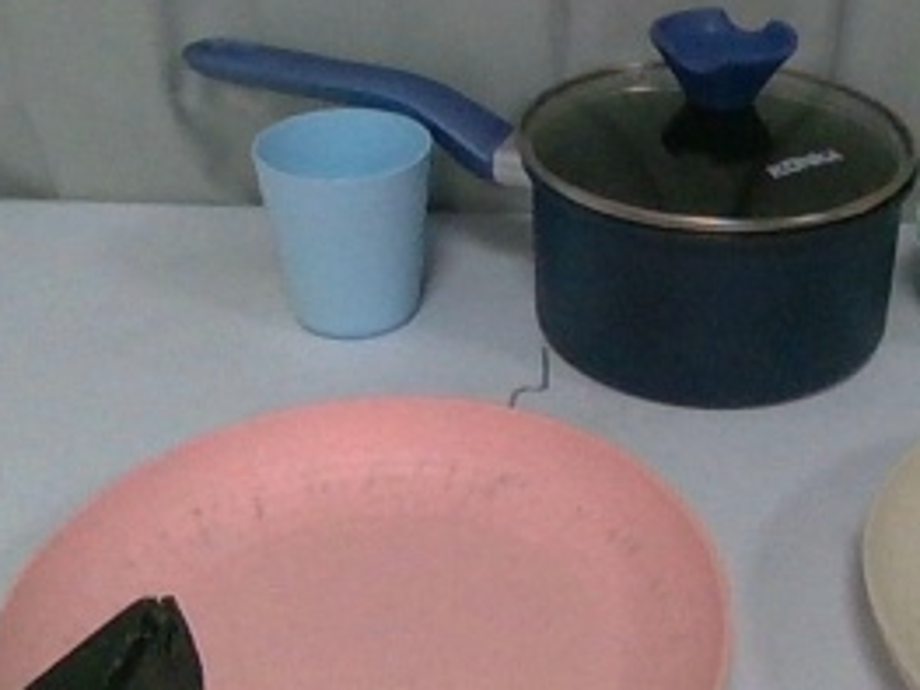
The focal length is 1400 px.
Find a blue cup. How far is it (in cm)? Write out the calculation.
Pixel: (337, 173)
Edge pixels: (342, 110), (342, 337)
Span in the image = 337 − 110 = 227 px
True span ≈ 10.3 cm
Distance from the camera = focal length × true span / span in the image = 1400 × 10.3 / 227 = 63.5 cm
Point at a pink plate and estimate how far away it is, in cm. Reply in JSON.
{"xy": [453, 604], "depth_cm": 47.1}
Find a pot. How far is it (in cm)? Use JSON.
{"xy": [648, 229], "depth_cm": 53.8}
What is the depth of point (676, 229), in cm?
53.4
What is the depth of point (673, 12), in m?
0.651
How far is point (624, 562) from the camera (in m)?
0.481
